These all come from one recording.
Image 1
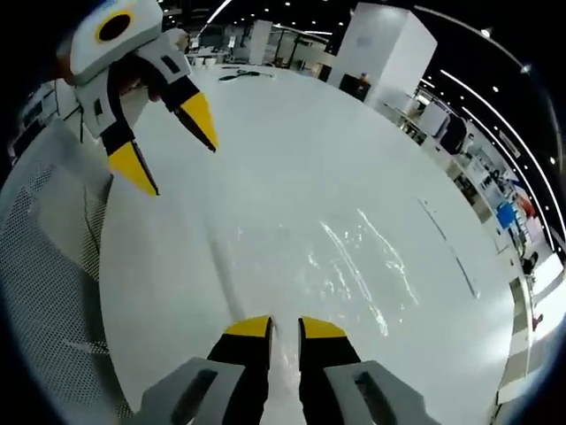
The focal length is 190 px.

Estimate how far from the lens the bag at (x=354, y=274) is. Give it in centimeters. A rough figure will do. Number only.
20
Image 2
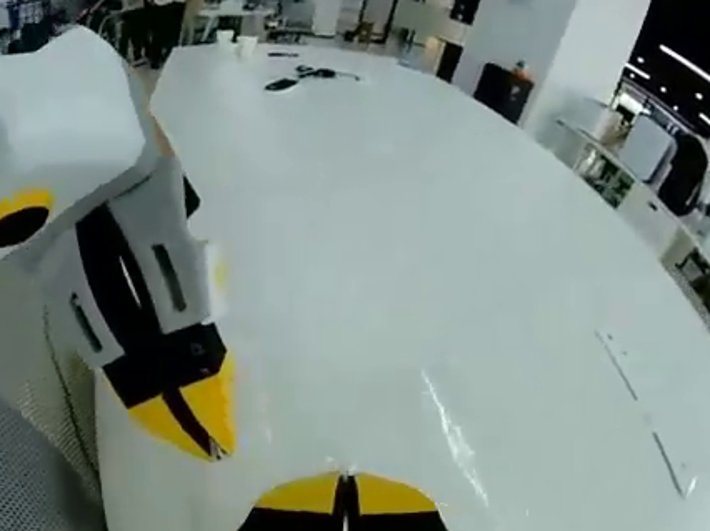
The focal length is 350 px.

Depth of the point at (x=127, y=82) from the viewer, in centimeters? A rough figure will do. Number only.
9
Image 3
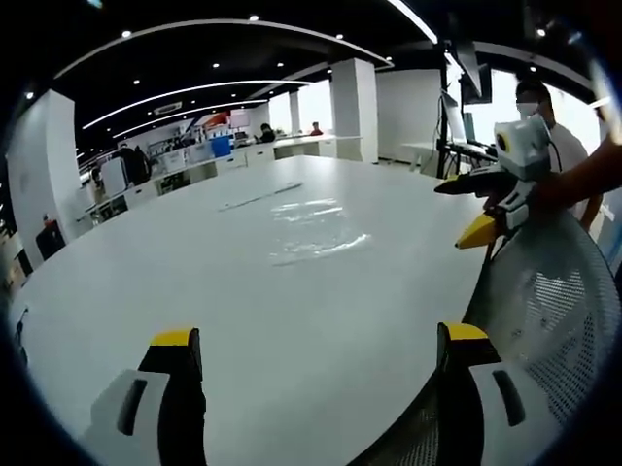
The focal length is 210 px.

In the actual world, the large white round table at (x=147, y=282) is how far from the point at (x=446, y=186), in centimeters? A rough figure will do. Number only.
54
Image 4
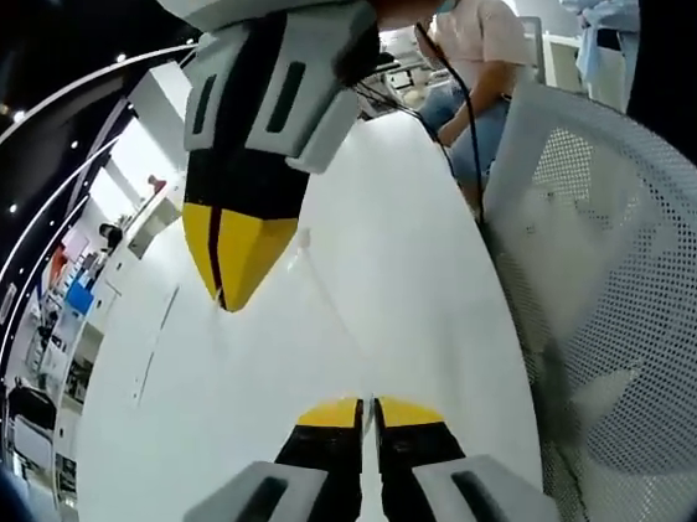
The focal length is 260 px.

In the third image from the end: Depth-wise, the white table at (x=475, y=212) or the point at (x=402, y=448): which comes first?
point at (x=402, y=448)
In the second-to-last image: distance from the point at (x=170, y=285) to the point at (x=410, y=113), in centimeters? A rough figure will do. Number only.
464
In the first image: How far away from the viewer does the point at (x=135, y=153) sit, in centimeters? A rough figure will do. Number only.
10
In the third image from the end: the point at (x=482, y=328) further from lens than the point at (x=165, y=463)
Yes
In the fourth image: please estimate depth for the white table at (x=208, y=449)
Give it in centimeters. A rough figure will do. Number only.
21
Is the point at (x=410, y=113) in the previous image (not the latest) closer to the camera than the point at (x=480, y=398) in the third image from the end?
No
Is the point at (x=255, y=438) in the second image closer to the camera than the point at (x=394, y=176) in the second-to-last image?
Yes
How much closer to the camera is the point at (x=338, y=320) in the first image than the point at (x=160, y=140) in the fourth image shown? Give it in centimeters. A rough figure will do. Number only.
269
